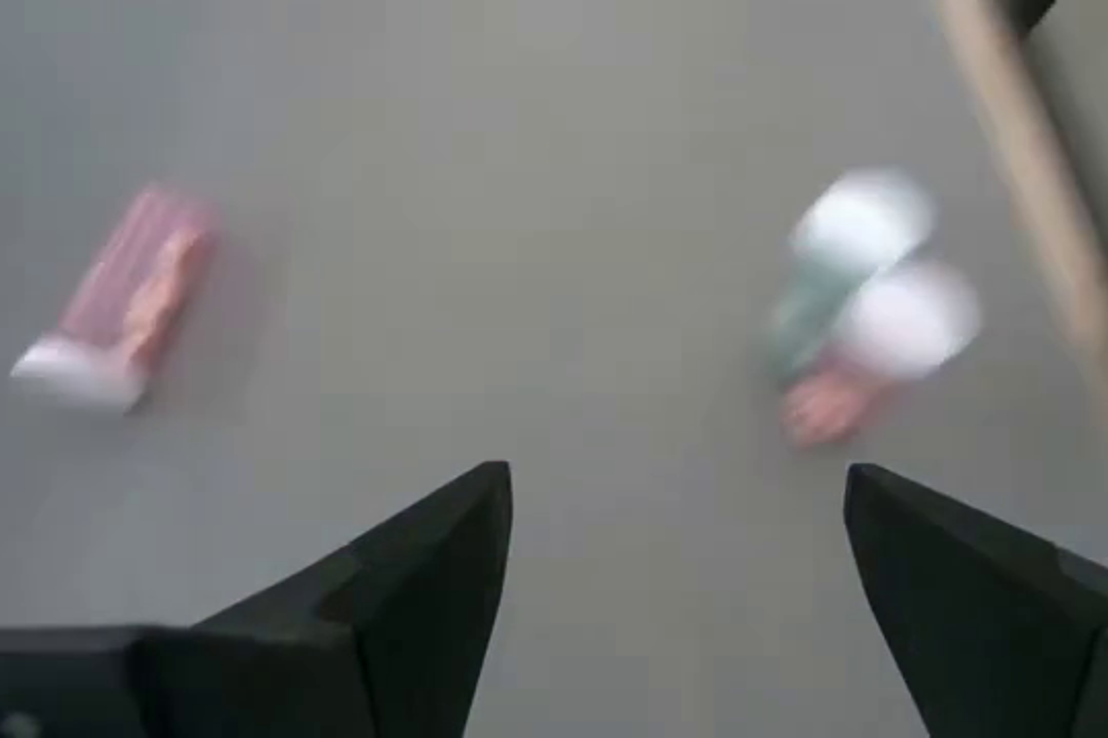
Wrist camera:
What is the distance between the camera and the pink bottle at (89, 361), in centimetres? 17.8 centimetres.
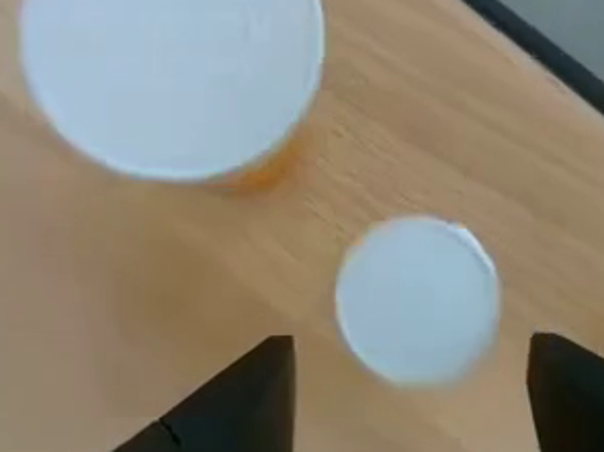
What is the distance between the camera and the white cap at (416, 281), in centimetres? 10.9 centimetres.
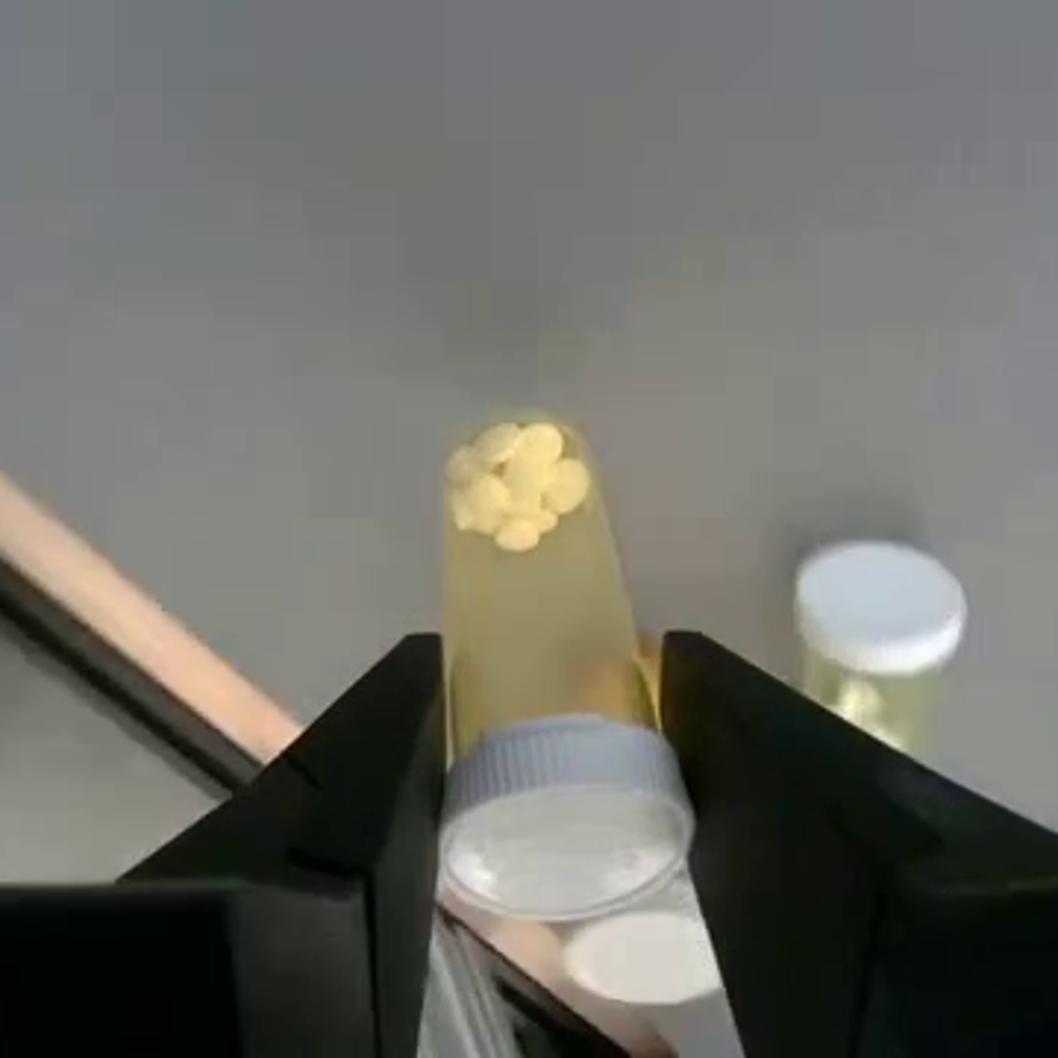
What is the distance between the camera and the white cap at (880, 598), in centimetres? 16.1 centimetres.
